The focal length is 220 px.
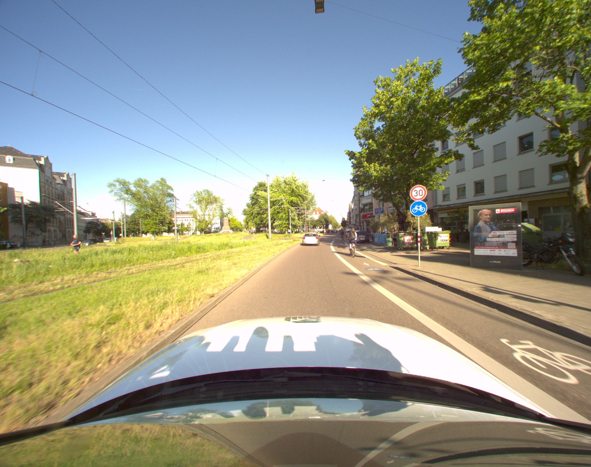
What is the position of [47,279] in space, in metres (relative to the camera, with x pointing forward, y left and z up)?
(7.67, 8.74, -1.61)

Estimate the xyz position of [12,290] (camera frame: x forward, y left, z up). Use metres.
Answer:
(6.27, 8.15, -1.64)

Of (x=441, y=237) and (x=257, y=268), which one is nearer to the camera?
(x=257, y=268)

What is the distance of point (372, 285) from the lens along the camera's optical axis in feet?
20.5

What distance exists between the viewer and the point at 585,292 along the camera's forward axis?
4867mm

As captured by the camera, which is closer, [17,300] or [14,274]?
[17,300]

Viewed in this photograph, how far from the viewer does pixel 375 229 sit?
2520 centimetres

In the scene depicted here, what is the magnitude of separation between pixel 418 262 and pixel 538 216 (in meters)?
16.3

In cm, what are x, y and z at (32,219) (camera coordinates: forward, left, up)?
(5771, 6961, 334)

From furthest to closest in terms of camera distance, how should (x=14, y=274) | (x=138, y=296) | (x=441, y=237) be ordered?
(x=441, y=237), (x=14, y=274), (x=138, y=296)

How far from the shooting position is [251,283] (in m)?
6.59

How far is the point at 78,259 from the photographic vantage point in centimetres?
1041

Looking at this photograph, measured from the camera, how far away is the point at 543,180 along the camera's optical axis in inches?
694

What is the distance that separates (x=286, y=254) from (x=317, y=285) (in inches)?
342

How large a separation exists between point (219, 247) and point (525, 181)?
87.6 feet

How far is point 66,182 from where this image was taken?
78.3 m

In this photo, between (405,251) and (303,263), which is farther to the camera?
(405,251)

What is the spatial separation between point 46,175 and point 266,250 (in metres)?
85.0

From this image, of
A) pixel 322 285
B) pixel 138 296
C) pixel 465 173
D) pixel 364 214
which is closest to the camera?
pixel 138 296

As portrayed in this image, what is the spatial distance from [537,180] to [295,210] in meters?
43.4

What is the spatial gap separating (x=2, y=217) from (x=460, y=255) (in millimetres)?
28549

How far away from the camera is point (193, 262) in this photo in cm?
1138

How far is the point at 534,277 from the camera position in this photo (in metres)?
6.44
